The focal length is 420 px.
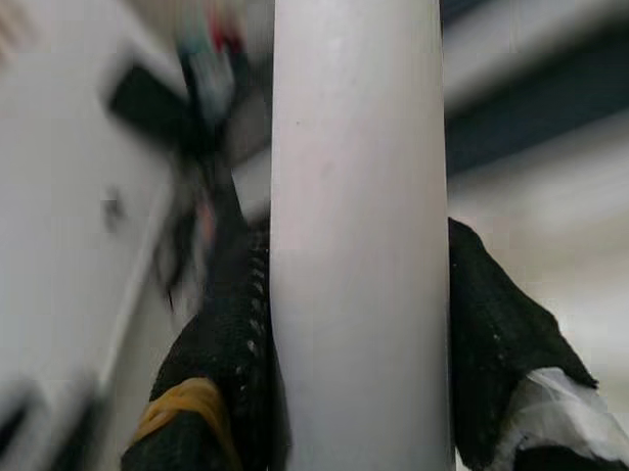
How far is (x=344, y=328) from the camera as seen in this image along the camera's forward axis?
0.065 meters

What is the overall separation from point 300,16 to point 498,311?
5.9cm

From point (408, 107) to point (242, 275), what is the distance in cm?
4.0

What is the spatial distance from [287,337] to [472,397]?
0.030 meters

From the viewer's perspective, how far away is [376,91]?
0.222 feet

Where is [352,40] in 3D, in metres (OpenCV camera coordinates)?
(0.006, -0.033, 0.069)

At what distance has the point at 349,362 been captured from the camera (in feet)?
0.212

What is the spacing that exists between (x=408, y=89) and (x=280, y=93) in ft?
0.075

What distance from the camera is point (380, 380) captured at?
0.210 ft

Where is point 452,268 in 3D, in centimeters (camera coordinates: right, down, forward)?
(2.4, 0.6, 7.2)

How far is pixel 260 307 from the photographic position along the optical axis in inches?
2.71

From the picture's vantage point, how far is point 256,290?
0.070 metres

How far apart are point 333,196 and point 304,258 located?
0.44 inches

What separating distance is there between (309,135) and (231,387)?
41mm

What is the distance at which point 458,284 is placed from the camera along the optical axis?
6.9cm

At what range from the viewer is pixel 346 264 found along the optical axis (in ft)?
0.215

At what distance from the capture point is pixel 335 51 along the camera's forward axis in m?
0.069

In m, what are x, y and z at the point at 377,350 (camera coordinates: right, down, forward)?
(0.010, 0.018, 0.064)
